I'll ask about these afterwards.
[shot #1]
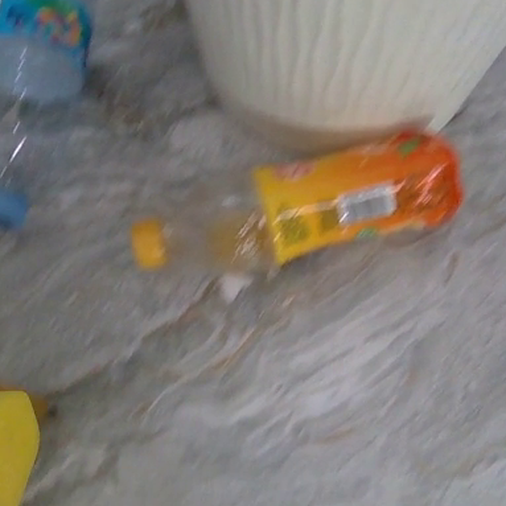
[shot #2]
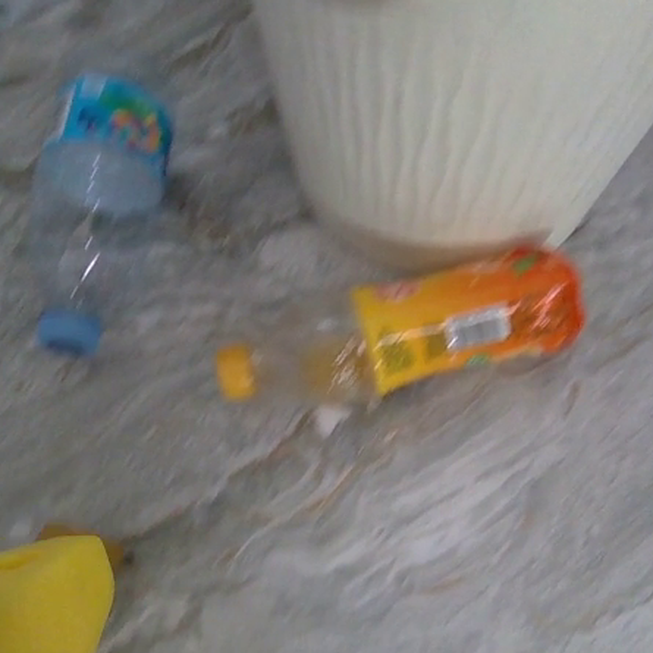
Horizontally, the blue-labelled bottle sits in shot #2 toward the left.
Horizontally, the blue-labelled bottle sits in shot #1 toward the left.
